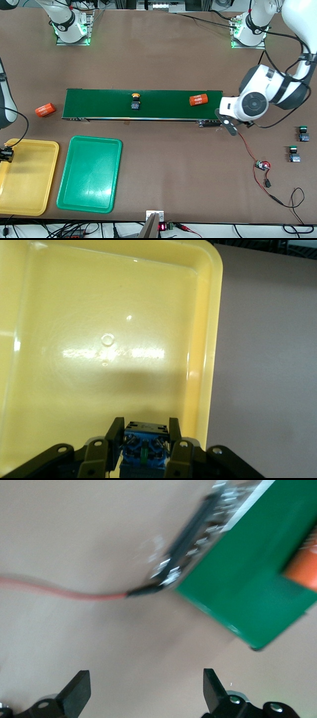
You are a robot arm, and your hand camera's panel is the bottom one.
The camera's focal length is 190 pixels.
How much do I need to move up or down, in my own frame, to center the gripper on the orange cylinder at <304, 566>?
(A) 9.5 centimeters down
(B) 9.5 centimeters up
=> B
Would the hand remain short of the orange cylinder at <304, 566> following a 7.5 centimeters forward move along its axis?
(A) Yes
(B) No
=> B
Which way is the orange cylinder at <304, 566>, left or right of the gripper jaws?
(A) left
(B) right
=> B
